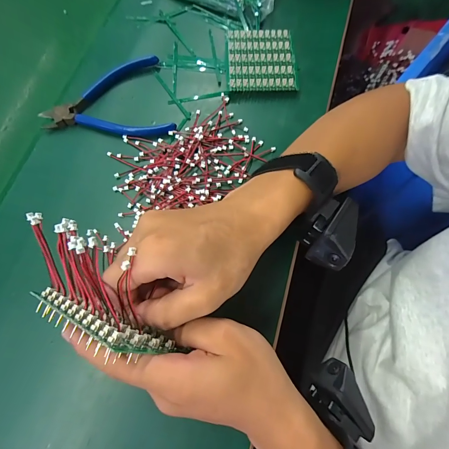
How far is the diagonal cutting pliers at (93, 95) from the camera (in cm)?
33.3
